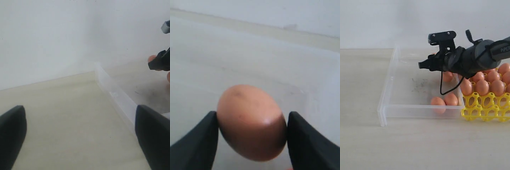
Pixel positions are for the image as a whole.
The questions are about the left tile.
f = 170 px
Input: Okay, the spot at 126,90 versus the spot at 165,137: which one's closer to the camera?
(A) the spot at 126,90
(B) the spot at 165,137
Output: (B)
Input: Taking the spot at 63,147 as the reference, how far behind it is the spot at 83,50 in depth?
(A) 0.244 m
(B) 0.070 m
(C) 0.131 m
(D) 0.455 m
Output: (A)
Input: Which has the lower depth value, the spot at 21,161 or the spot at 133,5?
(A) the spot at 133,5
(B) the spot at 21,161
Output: (B)
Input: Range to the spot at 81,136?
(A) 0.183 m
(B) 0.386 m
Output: (B)
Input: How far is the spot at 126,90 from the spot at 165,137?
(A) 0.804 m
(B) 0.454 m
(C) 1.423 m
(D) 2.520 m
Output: (B)
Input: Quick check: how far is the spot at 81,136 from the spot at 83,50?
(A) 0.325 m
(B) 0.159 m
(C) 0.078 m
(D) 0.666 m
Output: (A)
